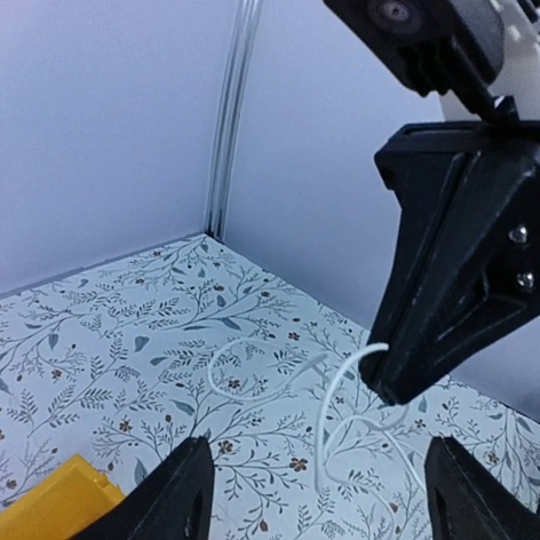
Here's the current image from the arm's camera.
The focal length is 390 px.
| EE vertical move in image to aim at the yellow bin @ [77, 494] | down |
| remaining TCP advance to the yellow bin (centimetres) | 5.9 |
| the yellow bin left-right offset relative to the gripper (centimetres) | 18.5 left |
